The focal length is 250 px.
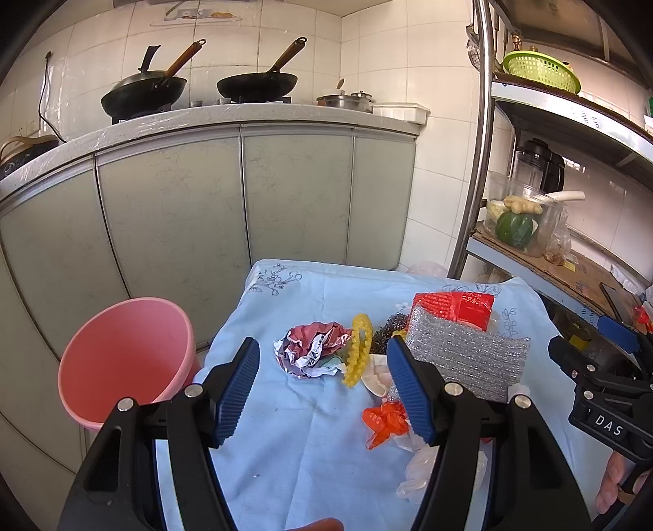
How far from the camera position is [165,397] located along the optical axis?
0.19m

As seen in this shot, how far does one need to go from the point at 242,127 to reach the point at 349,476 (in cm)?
72.3

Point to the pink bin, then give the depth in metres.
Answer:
[127, 360], 0.313 metres

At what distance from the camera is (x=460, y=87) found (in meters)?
0.67

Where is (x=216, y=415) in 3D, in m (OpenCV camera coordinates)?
(-0.035, 0.044, 0.066)

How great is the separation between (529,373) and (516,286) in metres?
0.19

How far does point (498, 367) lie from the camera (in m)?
0.17

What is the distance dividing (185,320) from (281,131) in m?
0.58

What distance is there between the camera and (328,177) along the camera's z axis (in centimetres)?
79.3

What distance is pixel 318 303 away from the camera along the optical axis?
34.8 cm

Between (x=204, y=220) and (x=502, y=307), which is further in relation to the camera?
(x=204, y=220)

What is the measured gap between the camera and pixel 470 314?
0.21 meters

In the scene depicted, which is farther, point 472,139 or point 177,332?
point 472,139

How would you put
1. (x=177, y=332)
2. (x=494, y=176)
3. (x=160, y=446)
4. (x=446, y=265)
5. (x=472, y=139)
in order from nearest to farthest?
1. (x=160, y=446)
2. (x=177, y=332)
3. (x=494, y=176)
4. (x=472, y=139)
5. (x=446, y=265)

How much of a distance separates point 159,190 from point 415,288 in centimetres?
61.3

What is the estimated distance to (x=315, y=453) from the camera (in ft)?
0.57

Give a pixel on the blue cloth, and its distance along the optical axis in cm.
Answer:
(286, 429), 19.2 cm

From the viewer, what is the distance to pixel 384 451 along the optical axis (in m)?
0.17

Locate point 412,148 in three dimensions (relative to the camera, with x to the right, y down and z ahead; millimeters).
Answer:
(386, -567, 962)
